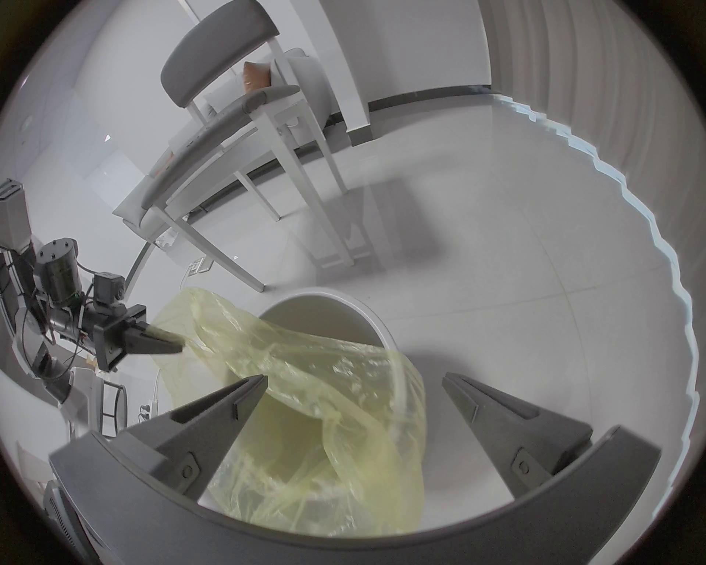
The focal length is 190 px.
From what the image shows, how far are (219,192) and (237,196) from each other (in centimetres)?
42.3

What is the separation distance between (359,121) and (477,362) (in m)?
1.19

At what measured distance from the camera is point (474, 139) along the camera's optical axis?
0.67 m

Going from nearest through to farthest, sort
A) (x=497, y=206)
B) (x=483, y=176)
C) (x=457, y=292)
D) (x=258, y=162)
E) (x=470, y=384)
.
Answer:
(x=470, y=384) < (x=457, y=292) < (x=497, y=206) < (x=483, y=176) < (x=258, y=162)

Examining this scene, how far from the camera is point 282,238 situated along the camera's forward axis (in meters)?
0.73

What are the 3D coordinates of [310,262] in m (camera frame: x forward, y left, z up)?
(0.606, 0.137, 0.069)

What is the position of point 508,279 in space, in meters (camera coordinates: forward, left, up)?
(0.363, -0.359, 0.009)

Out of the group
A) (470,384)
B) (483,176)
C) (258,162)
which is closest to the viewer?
(470,384)

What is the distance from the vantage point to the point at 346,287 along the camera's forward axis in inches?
20.08

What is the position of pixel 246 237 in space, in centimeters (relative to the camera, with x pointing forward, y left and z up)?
(86.2, 53.2, 22.9)

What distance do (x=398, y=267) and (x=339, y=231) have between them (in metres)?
0.26

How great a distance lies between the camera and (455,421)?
278 mm

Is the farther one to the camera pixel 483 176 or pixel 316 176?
pixel 316 176

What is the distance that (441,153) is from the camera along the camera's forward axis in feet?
2.22

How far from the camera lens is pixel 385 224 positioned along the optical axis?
1.880ft

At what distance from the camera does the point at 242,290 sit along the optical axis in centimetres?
66.5

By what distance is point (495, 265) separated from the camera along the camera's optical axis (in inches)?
15.39

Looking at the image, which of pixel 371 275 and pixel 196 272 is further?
pixel 196 272

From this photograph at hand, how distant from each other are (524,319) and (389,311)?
0.30m

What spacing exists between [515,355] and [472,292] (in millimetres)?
162

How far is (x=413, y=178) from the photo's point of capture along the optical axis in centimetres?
64.6

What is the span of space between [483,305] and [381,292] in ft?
0.78

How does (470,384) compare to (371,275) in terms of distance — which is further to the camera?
(371,275)
